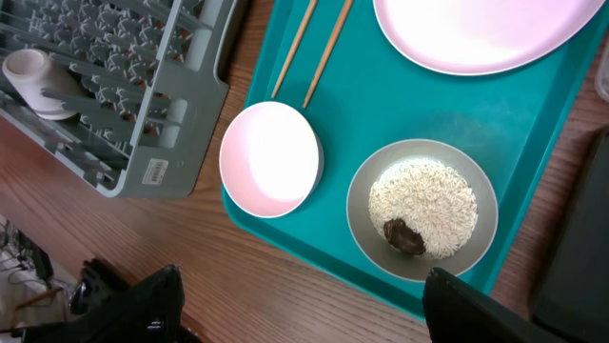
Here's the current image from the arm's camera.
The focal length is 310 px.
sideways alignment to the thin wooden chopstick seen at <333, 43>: 3.3 cm right
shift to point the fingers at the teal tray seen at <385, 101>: 8.4 cm right, 0.5 cm up
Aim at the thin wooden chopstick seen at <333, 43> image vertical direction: up
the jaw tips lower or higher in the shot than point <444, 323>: higher
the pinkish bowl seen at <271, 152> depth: 35.9 cm
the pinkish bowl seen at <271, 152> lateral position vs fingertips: 3.7 cm left
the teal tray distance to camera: 31.4 cm
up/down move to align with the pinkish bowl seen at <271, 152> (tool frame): 6.0 cm down
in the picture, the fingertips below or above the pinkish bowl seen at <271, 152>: below
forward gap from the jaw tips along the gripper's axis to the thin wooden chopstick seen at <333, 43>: 29.2 cm
